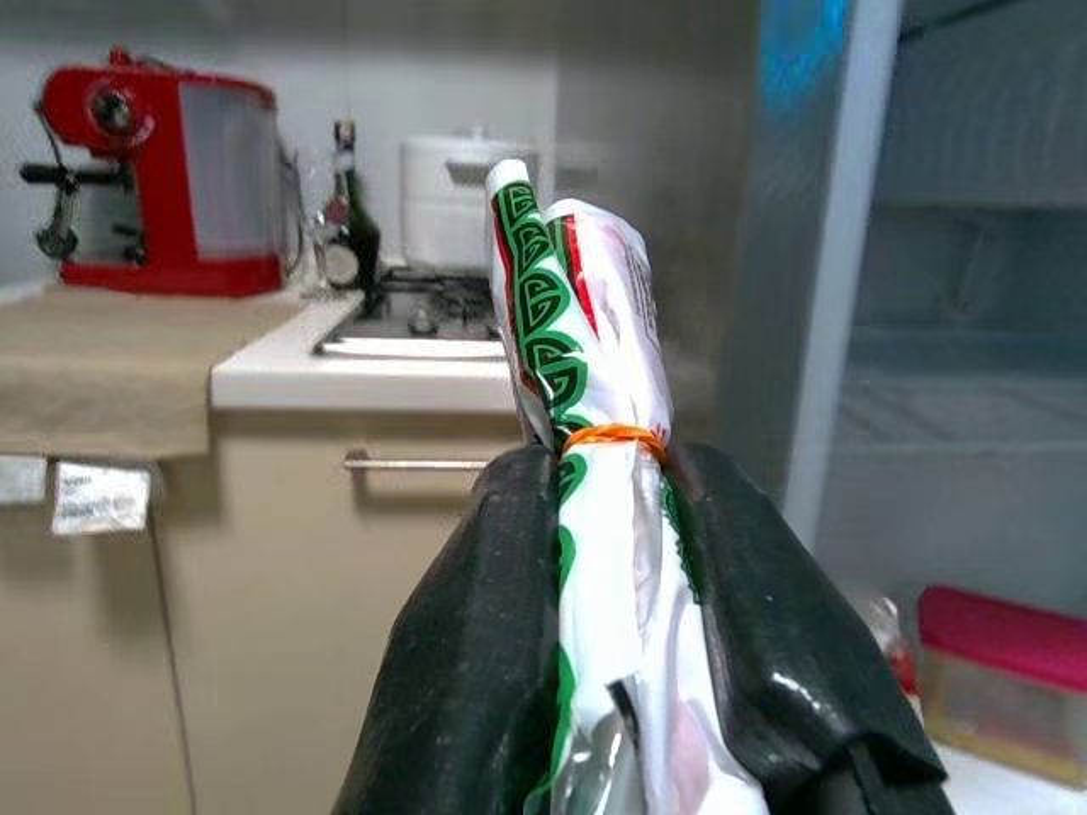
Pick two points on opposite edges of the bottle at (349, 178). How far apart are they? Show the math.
True size ≈ 23.2 cm
Opposite edges: (348, 119), (353, 287)
Size in pixels = sqrt((353 - 348)^2 + (287 - 119)^2) = 168 px
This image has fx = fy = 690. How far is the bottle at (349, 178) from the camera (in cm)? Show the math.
Distance = focal length * true size / size in pixels = 690 * 23.2 / 168 = 95.3 cm
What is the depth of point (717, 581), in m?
0.065
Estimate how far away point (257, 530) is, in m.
0.656
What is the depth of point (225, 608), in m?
0.678
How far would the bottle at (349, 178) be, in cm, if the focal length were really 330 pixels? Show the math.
Distance = focal length * true size / size in pixels = 330 * 23.2 / 168 = 45.6 cm
